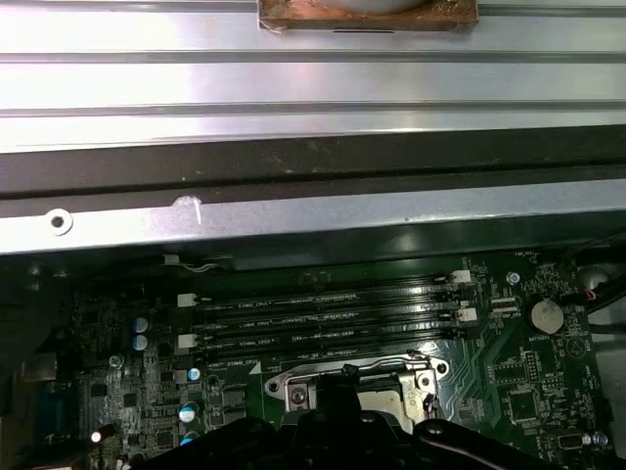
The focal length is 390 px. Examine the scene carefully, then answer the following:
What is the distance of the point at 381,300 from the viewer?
0.22 m

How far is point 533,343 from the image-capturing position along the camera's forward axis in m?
0.23

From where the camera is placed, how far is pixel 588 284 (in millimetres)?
250

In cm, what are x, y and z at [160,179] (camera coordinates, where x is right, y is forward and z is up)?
(-2.8, 7.1, 1.1)

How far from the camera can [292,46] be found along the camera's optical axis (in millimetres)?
271

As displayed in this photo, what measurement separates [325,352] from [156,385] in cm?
9.2

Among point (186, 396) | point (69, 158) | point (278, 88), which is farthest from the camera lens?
point (278, 88)

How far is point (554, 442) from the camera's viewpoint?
21.8 cm

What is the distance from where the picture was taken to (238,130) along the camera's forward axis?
0.845 feet

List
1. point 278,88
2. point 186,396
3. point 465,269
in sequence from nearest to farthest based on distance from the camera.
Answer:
point 186,396 → point 465,269 → point 278,88

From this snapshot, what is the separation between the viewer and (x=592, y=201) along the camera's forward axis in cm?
8.0

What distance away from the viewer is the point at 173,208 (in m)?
0.07

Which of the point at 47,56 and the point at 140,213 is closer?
the point at 140,213

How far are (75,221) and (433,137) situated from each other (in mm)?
70

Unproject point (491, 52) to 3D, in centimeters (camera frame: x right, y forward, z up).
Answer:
(13.4, 28.5, 14.0)

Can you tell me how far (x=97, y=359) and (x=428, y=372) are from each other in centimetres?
18.0

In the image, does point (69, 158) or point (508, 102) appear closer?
point (69, 158)

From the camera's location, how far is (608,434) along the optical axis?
0.22m

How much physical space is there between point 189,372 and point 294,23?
236 millimetres

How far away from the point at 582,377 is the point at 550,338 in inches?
1.14

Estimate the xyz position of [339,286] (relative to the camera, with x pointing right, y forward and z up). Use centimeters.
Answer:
(1.6, 22.2, -2.6)

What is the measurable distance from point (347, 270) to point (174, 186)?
15.9 cm

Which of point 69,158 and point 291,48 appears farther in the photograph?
point 291,48
